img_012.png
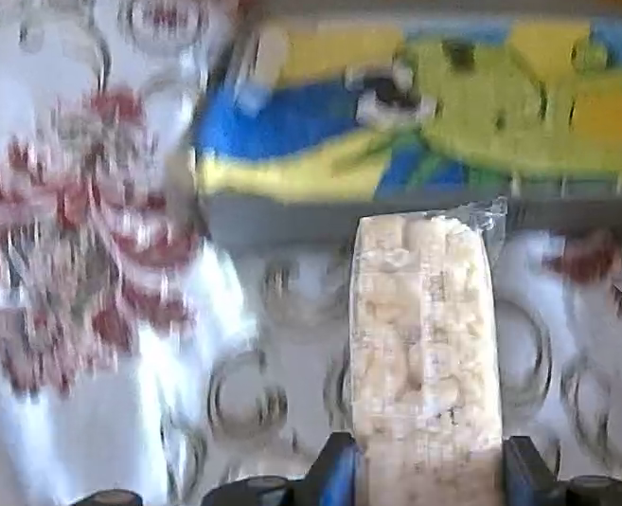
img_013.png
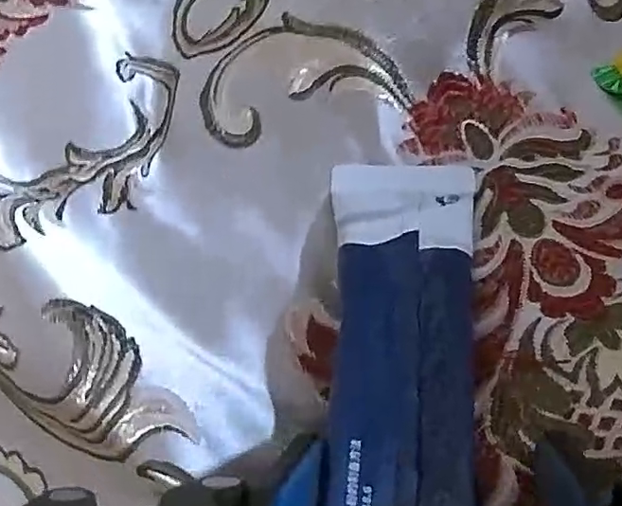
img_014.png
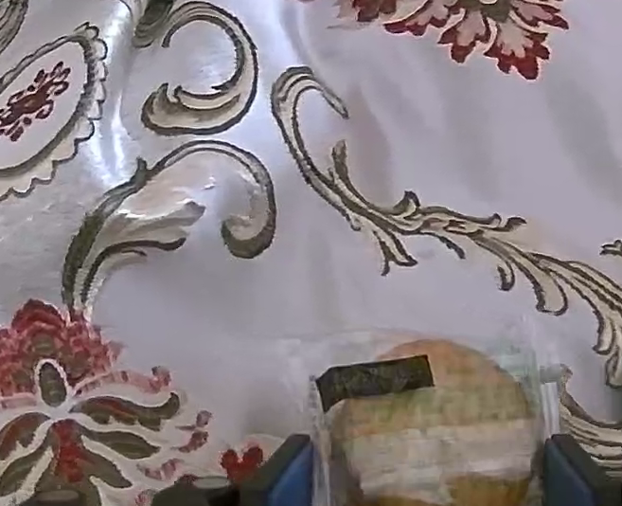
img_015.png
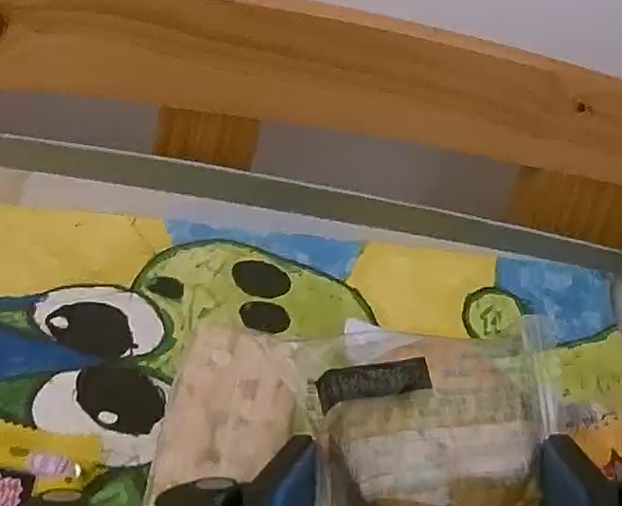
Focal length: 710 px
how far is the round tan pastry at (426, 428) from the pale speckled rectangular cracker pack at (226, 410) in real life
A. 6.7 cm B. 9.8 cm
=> A
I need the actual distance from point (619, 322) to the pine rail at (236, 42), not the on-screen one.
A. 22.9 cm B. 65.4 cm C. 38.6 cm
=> A
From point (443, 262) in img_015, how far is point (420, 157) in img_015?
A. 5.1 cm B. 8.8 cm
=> A
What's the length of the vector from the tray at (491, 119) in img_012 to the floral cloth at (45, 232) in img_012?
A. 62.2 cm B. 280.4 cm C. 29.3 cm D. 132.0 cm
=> C
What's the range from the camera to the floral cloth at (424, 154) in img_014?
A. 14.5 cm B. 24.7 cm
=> B
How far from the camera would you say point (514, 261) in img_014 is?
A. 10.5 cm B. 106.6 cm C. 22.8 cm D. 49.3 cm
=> C
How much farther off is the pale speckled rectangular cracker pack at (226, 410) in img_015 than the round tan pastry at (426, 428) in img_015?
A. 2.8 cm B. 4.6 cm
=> B
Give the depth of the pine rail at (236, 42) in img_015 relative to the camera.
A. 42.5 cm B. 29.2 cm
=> B
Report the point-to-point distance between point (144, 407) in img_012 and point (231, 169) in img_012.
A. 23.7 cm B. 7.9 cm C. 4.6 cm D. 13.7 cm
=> D
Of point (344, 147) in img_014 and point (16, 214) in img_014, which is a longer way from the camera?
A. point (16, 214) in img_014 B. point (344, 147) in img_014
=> B
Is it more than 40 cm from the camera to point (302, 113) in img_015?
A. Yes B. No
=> B
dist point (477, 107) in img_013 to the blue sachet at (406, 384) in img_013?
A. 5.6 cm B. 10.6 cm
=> B
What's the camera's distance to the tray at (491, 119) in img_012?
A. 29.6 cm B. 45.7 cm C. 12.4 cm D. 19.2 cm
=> B
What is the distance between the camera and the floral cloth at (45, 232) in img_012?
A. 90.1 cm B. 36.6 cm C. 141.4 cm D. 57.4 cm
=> B
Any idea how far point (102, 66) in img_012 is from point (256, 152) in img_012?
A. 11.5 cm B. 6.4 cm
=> A
